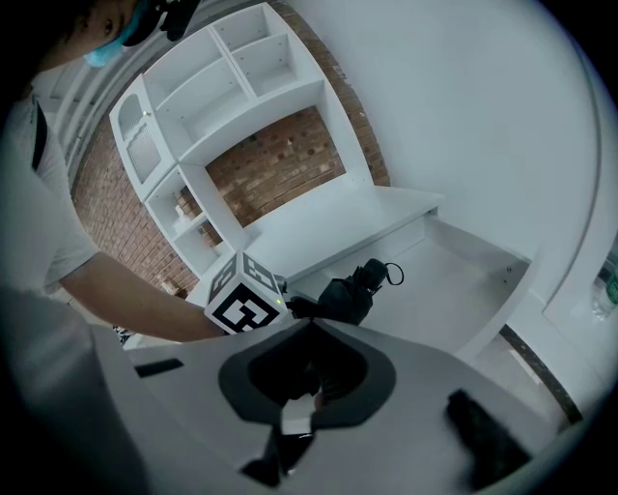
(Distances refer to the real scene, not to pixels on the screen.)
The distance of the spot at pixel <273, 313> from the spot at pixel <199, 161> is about 84 cm.
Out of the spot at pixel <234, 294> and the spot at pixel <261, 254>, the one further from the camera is the spot at pixel <261, 254>.
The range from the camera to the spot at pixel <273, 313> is 14 cm.
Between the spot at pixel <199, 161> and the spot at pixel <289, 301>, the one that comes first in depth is the spot at pixel <289, 301>.
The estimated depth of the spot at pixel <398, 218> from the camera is 30 cm.
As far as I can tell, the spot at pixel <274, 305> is 14 cm from the camera.
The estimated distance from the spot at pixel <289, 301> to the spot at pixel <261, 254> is 33 cm.
